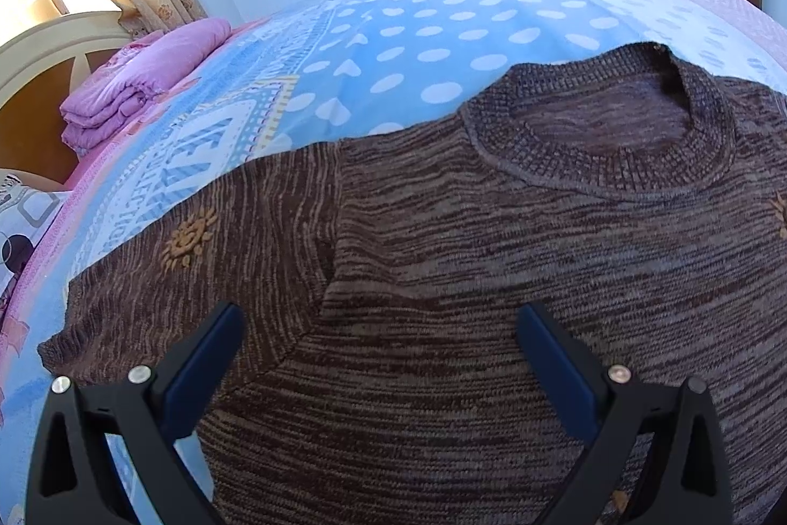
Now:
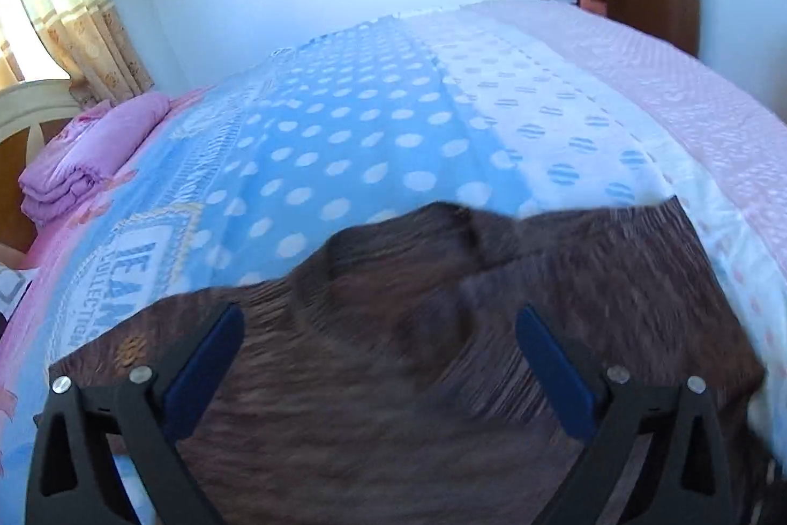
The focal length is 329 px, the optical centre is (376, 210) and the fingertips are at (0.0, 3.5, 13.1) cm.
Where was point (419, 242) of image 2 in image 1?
[614, 82]
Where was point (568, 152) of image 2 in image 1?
[707, 45]
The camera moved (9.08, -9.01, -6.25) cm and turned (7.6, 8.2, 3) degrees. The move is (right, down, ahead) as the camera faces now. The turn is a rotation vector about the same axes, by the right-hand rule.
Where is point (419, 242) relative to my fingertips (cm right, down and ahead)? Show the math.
In image 1: (614, 82)
Lens distortion: too large to triangulate
Depth ≈ 25.0 cm
Right of the camera = (x - centre x) · depth / focal length = (419 - 376) · 25.0 / 329 = 3.3 cm
Down from the camera = (y - centre y) · depth / focal length = (242 - 210) · 25.0 / 329 = 2.4 cm
From the fingertips = (right, down, depth) - fingertips = (3.3, 2.4, 25.0) - (0.0, 3.5, 13.1) = (3.3, -1.1, 11.9) cm
Would closing now pinch that exact spot? no
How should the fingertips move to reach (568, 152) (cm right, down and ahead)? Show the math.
In image 1: (707, 45)
Lens distortion: too large to triangulate
Depth ≈ 28.1 cm
Right of the camera ≈ 19.0 cm
Down from the camera ≈ -5.7 cm
From the fingertips = (right, down, depth) - fingertips = (19.0, -5.7, 28.1) - (0.0, 3.5, 13.1) = (19.0, -9.2, 15.0) cm
Would closing now pinch that exact spot? no
